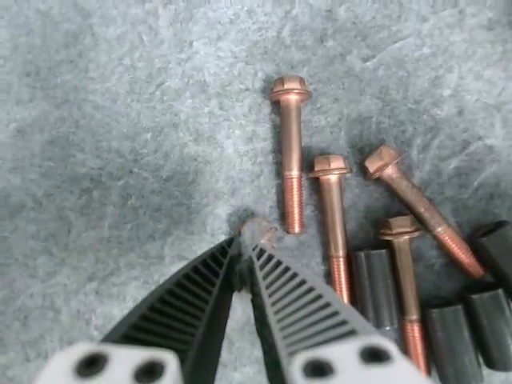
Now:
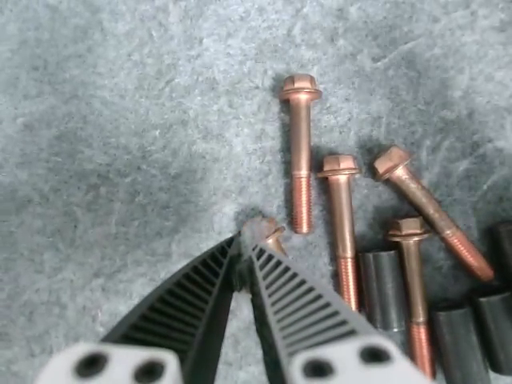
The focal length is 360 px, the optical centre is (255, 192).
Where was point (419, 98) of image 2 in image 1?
[409, 97]
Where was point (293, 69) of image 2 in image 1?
[283, 70]
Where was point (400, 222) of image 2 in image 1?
[391, 220]
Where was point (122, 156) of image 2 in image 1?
[114, 160]
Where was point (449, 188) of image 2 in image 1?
[440, 186]
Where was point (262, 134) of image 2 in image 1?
[254, 136]
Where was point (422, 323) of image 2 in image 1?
[415, 321]
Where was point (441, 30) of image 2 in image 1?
[429, 29]
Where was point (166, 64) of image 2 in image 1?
[157, 68]
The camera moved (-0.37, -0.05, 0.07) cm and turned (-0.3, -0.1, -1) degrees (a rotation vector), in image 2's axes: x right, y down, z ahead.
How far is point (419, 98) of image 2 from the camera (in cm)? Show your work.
In image 1: (409, 97)
Lens distortion: small
Corrected for the turn = (409, 97) rotated by (0.3, 0.1, 1) degrees = (412, 98)
Shift in x = 412 - 419 = -7 px, too small to triangulate
Estimated depth ≈ 17.6 cm
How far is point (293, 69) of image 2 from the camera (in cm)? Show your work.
In image 1: (283, 70)
Lens distortion: small
Corrected for the turn = (283, 70) rotated by (0.3, 0.1, 1) degrees = (286, 68)
Shift in x = 286 - 293 = -7 px, too small to triangulate
Estimated depth ≈ 18.1 cm
